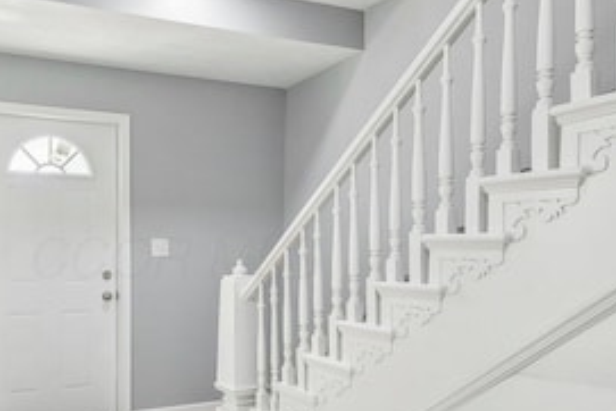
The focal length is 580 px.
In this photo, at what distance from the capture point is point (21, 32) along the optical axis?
3.05 metres

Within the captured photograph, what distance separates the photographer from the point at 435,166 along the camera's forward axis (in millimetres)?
3434

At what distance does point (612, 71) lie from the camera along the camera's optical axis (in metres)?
2.75

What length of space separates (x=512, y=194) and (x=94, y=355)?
278 cm

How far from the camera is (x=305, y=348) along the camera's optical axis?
280cm

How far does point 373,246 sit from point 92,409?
237cm

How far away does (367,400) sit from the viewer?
235cm

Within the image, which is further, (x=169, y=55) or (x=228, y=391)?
(x=169, y=55)

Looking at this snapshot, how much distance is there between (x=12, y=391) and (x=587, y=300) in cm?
312

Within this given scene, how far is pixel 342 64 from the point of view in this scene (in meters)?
4.00

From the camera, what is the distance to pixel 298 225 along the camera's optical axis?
2.74 m

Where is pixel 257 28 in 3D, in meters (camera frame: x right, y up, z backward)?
(-0.32, 0.98, -3.39)

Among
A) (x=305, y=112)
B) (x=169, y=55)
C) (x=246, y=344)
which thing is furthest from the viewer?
(x=305, y=112)

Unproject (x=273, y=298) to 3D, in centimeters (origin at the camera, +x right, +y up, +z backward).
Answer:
(-20, -48, -297)

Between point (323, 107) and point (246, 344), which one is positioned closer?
point (246, 344)

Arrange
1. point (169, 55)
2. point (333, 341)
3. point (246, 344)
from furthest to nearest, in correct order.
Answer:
point (169, 55)
point (246, 344)
point (333, 341)

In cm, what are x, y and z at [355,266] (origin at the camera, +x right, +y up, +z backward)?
(16, -26, -246)

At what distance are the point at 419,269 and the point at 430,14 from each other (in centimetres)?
177

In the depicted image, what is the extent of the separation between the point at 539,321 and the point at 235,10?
2.29 meters

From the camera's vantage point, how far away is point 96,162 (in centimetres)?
367

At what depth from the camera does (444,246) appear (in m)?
2.11

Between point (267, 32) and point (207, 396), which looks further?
point (207, 396)

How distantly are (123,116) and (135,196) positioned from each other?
53cm
